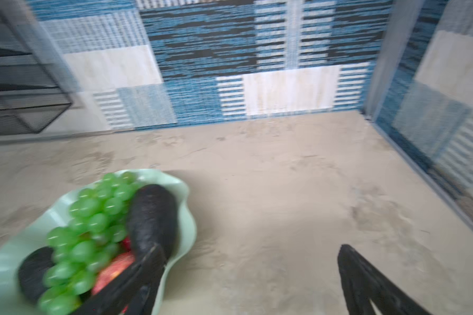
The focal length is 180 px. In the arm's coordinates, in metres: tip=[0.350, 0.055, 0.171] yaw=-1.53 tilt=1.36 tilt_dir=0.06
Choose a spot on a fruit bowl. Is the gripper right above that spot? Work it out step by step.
Fruit bowl: at (46, 222)
Going straight down, the gripper lands: below the picture
Error right in the picture: about -0.294 m
Error up in the picture: about 0.102 m
Picture right, in the arm's axes = (cos(yaw), sin(yaw)) = (cos(-1.53), sin(-1.53)) = (0.041, -0.999)
Picture up, in the arm's axes = (-sin(yaw), cos(yaw)) = (0.999, 0.041)
Move = error right * picture right + error up * picture up = -0.294 * (0.041, -0.999) + 0.102 * (0.999, 0.041) = (0.090, 0.298) m
New position = tip + move = (0.350, 0.055) + (0.090, 0.298) = (0.440, 0.353) m
Length of the move = sqrt(0.090^2 + 0.298^2) = 0.311 m
Lined up (within 0.02 m)? 0.311 >= 0.02, so no
